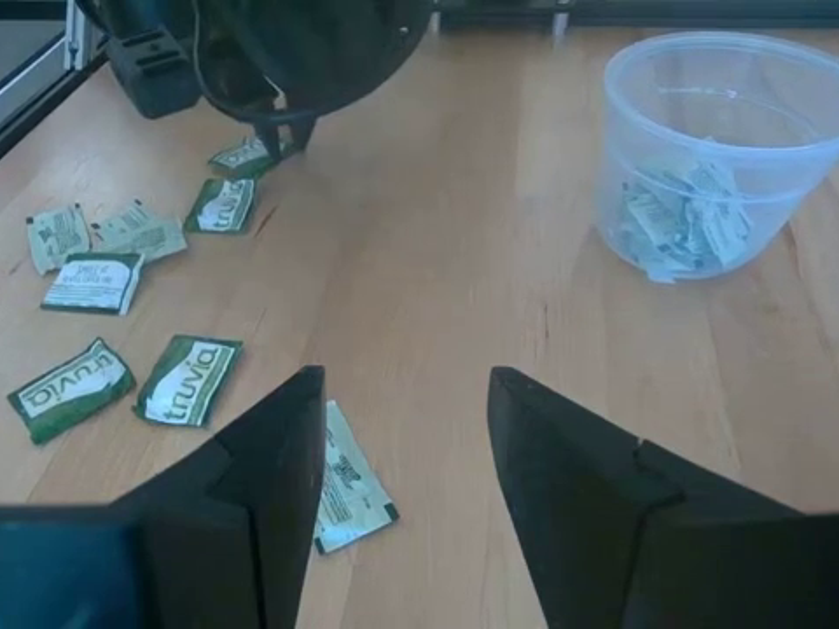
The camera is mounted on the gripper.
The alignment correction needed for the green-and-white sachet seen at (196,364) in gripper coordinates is 9 cm left and 6 cm down.
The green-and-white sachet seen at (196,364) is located 19 cm from the end effector's fingertips.
